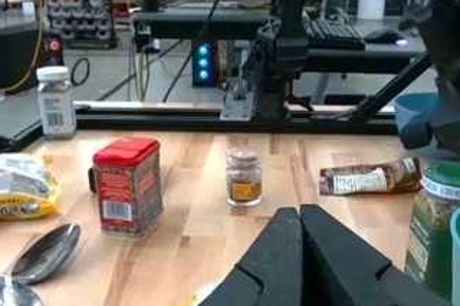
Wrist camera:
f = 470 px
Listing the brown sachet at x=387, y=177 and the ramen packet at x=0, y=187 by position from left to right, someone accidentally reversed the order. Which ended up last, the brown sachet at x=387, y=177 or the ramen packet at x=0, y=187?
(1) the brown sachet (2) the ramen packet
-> (2) the ramen packet
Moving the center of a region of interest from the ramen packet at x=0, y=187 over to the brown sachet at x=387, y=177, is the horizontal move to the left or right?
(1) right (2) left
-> (1) right
